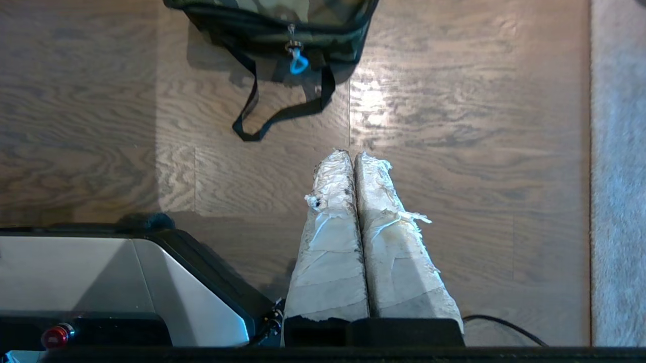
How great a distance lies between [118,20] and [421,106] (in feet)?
2.027

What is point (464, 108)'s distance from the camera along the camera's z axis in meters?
0.621

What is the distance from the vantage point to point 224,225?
0.638m

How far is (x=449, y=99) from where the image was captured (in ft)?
2.039

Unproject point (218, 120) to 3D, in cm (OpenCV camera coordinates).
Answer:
(-20.6, -12.5, 63.6)

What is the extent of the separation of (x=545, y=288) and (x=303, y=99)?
1.939 ft

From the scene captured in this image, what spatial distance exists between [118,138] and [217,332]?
0.459 m

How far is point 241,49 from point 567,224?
0.683 metres

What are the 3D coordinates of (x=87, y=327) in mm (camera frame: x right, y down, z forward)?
(-287, 173, 392)

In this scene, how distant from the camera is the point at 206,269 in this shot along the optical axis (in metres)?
0.417

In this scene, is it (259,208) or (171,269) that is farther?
(259,208)

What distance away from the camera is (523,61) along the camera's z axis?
2.025 ft

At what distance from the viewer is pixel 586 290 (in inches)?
24.63

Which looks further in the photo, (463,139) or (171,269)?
(463,139)

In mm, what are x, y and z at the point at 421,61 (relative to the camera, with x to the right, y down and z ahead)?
(186, -236, 622)

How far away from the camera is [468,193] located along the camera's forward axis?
0.623 metres

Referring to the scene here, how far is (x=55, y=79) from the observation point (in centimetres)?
64.4

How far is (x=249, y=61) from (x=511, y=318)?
0.682 meters

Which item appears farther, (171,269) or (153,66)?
(153,66)

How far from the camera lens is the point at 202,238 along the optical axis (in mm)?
640

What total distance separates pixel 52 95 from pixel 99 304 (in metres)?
0.493
